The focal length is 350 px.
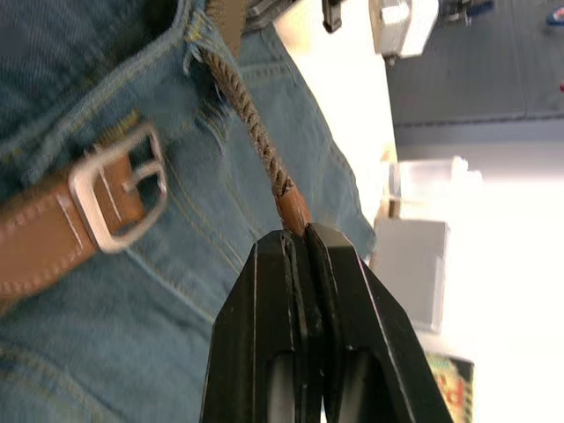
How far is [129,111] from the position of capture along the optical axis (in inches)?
5.49

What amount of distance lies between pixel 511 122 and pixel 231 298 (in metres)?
0.912

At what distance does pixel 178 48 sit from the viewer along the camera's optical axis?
14.1 centimetres

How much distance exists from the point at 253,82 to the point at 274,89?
3.1 cm

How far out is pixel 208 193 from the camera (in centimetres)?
20.2

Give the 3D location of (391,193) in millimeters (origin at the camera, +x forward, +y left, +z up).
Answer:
(620, -197, 28)

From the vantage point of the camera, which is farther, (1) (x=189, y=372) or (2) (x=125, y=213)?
(1) (x=189, y=372)

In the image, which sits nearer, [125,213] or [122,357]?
[125,213]

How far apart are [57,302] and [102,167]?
62 mm

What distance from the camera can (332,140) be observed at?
0.407 m

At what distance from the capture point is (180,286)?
0.194 m

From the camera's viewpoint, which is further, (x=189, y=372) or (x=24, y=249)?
(x=189, y=372)

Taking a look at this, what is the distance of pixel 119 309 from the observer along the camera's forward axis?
0.532 ft

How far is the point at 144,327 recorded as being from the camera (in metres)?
0.175

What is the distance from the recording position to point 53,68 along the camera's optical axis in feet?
0.398

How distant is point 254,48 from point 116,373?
8.78 inches

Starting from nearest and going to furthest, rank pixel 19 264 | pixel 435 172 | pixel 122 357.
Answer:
pixel 19 264
pixel 122 357
pixel 435 172

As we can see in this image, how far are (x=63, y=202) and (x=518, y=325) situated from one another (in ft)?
2.281

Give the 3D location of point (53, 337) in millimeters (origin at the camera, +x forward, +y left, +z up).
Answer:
(134, 90, -50)

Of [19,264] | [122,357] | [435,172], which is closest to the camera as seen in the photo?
[19,264]

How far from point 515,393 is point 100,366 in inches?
23.74

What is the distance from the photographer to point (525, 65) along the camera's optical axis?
32.25 inches

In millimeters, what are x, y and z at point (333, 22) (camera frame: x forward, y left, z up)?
(214, -32, 117)
